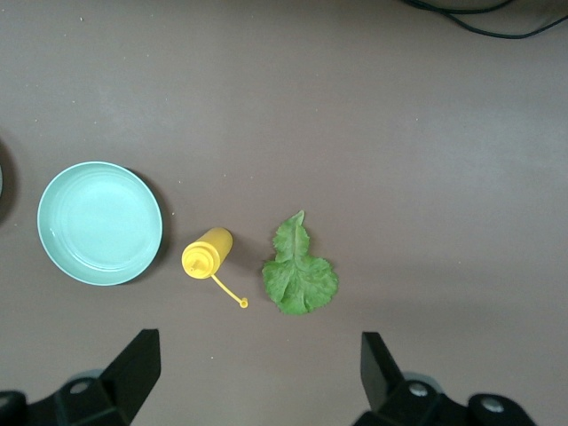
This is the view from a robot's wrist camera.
Q1. If the arm must stay on the far side of the leaf from the yellow squeeze bottle seen at column 206, row 253, which side of the leaf should it be on, left or right?
A1. Right.

Q2. If this photo were rotated 90 degrees counterclockwise, would the yellow squeeze bottle seen at column 206, row 253 end up below or above the leaf?
A2. Below.

